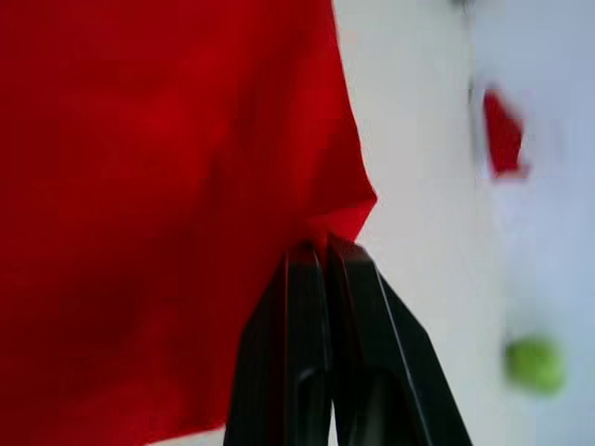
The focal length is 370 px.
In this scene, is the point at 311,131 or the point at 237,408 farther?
the point at 311,131

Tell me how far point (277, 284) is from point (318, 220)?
3.0cm

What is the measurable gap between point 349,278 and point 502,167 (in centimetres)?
51.5

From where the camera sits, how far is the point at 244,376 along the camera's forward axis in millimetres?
59

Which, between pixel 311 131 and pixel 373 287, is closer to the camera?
pixel 373 287

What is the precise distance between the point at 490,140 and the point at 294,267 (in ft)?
1.62

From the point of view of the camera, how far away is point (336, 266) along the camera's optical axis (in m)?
0.08

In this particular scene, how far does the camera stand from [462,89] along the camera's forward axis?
0.46m

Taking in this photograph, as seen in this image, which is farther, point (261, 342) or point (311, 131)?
point (311, 131)

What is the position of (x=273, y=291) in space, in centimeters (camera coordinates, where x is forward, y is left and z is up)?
(7.2, 0.5, -1.4)

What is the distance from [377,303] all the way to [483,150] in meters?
0.48

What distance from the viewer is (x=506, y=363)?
0.39 metres

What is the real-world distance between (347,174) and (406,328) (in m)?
0.06

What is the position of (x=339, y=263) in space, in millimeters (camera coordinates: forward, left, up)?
(73, -9, -9)

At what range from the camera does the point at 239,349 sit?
0.06 metres

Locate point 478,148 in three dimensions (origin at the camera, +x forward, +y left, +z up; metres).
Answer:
(0.448, -0.224, 0.090)

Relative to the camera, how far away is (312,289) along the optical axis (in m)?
0.07

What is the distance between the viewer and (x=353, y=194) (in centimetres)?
10.6

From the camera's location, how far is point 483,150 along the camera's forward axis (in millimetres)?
467

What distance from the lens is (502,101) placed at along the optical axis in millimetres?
494

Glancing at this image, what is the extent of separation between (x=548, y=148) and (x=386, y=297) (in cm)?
56.7
